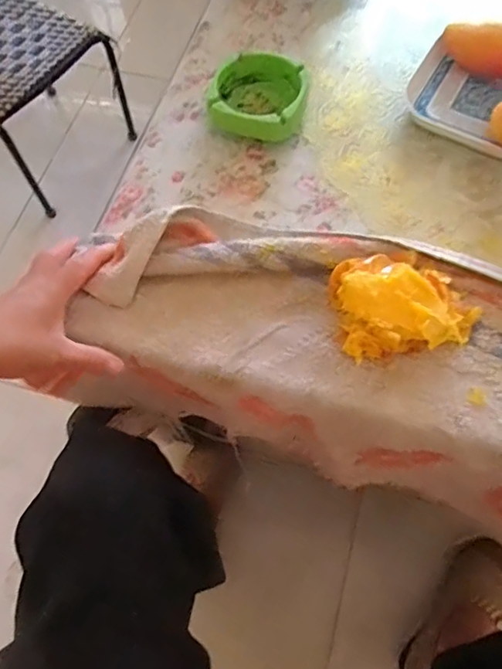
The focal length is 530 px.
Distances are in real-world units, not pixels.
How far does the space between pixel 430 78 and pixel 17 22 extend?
84.0cm

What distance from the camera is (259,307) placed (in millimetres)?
456

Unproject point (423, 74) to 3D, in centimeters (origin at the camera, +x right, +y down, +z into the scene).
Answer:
(18.0, -27.0, 55.4)

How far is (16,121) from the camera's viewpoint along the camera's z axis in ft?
4.146

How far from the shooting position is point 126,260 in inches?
17.61

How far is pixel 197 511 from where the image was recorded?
1.733ft

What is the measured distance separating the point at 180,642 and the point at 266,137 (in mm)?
481

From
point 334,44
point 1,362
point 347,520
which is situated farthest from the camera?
point 347,520

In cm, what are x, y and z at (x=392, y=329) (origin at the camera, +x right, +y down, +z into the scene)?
(11.1, -0.4, 41.7)

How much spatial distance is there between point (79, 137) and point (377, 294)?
1039 mm

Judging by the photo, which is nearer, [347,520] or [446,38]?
[446,38]

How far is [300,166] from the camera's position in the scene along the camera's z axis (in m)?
0.525

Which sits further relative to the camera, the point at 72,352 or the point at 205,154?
the point at 205,154

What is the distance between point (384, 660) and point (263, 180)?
27.78 inches

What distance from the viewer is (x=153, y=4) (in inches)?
60.81

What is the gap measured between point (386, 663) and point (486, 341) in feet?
1.936

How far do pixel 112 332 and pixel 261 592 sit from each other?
2.102ft

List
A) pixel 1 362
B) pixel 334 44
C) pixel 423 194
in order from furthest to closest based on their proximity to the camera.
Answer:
pixel 334 44, pixel 423 194, pixel 1 362

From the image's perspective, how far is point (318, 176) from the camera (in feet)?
1.702

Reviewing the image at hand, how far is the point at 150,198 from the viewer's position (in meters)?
0.515

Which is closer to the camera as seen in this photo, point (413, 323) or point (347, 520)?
point (413, 323)

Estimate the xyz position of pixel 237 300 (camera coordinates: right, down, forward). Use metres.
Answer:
(-0.012, -0.030, 0.460)

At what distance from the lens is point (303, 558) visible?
2.927ft
